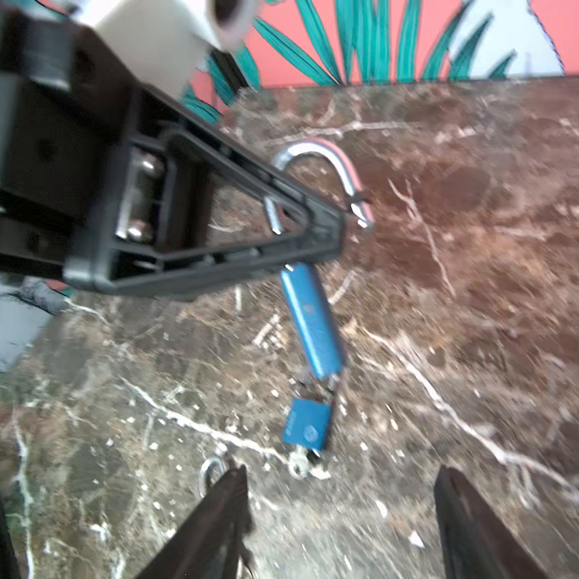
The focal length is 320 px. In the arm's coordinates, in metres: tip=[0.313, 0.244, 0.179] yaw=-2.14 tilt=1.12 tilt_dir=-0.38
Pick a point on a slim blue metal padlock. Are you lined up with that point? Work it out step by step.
Slim blue metal padlock: at (312, 321)
Going straight down, the gripper lands at: (426, 519)
Offset right in the picture ≈ -0.006 m
Offset up in the picture ≈ 0.051 m
Picture right, in the arm's axes = (cos(yaw), sin(yaw)) = (cos(-2.14), sin(-2.14)) = (-0.539, -0.842)
Picture up, in the arm's axes = (-sin(yaw), cos(yaw)) = (0.842, -0.539)
Move = offset right × picture right + offset up × picture up = -0.006 × (-0.539, -0.842) + 0.051 × (0.842, -0.539) = (0.046, -0.022) m
Goal = tip + move = (0.313, 0.244) + (0.046, -0.022) = (0.359, 0.222) m
Distance to move = √(0.046² + (-0.022)²) = 0.051 m
Lined up (within 0.02 m)? 0.051 ≥ 0.02, so no
